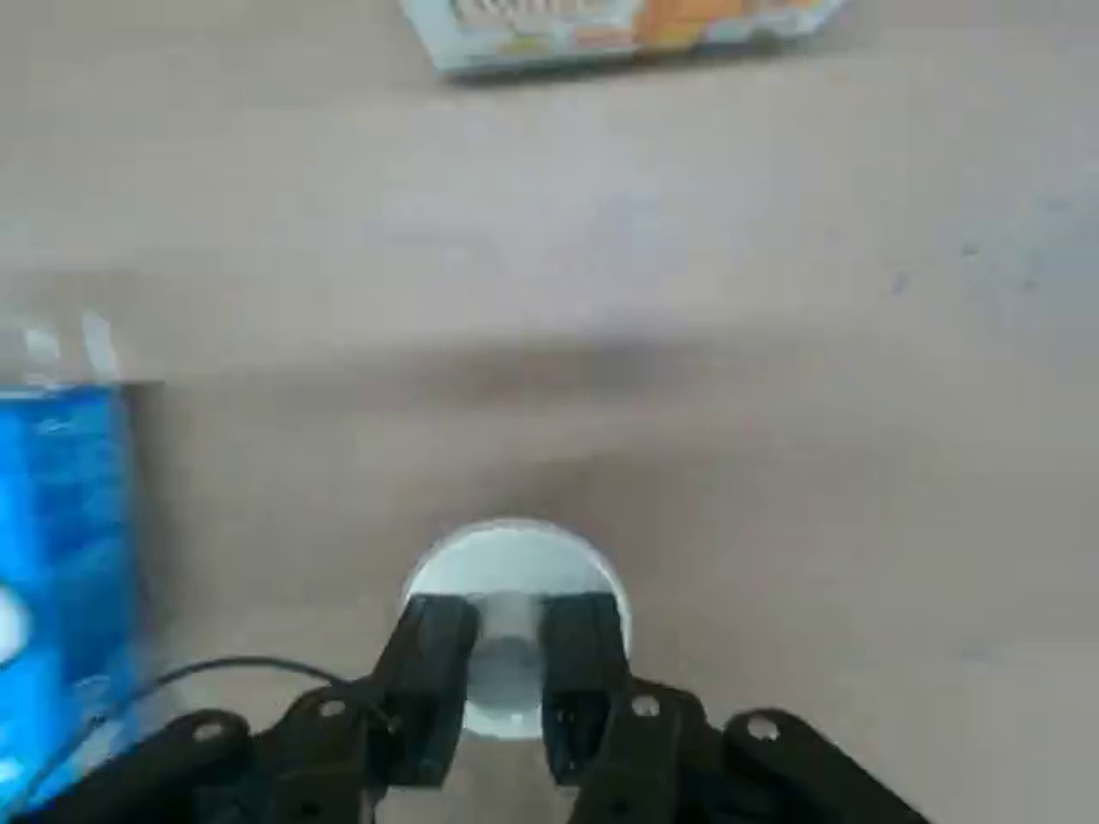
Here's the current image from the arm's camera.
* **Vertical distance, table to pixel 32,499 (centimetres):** 8
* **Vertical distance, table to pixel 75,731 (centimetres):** 7
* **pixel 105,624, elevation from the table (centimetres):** 5
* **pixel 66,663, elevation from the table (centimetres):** 7
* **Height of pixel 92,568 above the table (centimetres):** 5
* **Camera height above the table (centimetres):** 30
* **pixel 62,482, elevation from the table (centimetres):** 6
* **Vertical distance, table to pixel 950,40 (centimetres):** 0
